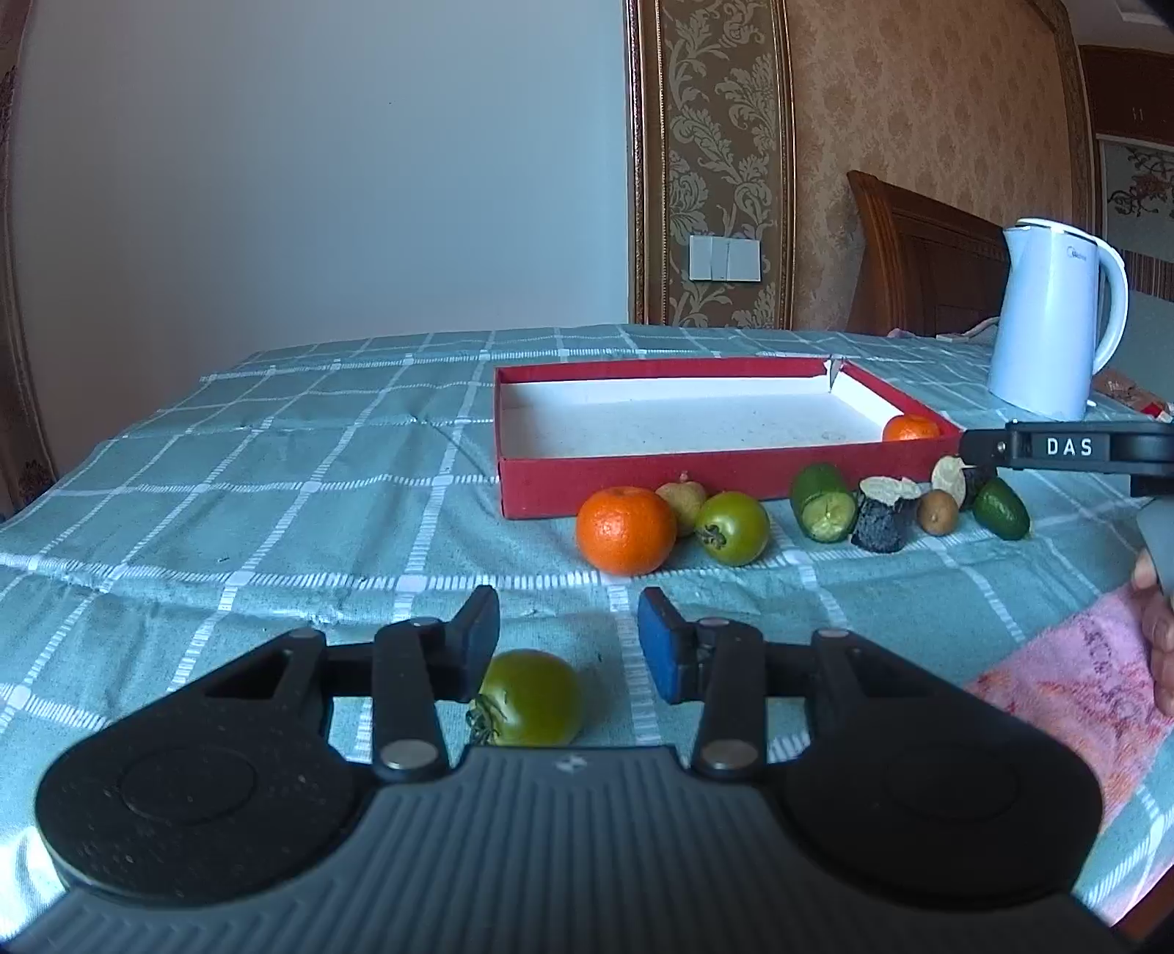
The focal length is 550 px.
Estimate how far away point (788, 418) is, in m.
0.418
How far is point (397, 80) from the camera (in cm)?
75.4
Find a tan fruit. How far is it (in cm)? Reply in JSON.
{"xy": [682, 494], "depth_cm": 25.8}
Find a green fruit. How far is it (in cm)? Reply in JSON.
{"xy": [731, 528], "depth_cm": 23.3}
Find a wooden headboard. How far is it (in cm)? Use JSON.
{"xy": [935, 266], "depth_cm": 118.4}
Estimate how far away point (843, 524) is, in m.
0.252
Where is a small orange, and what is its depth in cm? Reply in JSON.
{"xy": [625, 531], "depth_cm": 22.4}
